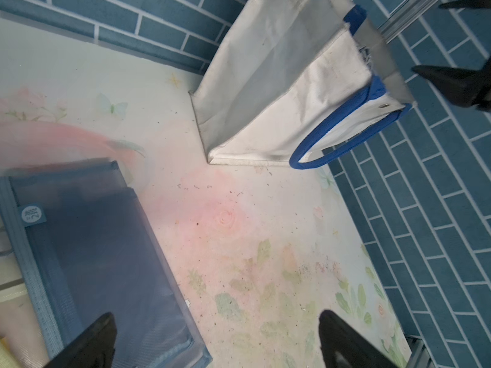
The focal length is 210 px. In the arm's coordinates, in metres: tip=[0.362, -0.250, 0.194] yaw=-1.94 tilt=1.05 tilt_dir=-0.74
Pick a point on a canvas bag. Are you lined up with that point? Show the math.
Canvas bag: pixel (290, 93)
Spot straight below the gripper: (130, 311)
Offset right in the image ≈ 0.119 m
Offset up in the image ≈ 0.235 m
Image right, in the arm's axes = (cos(yaw), sin(yaw)) = (cos(-1.94), sin(-1.94)) = (-0.361, -0.933)
Image up, in the arm's axes = (-sin(yaw), cos(yaw)) = (0.933, -0.361)
Move = offset right × image right + offset up × image up = 0.119 × (-0.361, -0.933) + 0.235 × (0.933, -0.361) = (0.176, -0.196) m
New position = tip + move = (0.362, -0.250) + (0.176, -0.196) = (0.538, -0.446) m
Distance to move = √(0.176² + (-0.196)²) = 0.263 m
Lined up (within 0.02 m)? 0.263 ≥ 0.02, so no
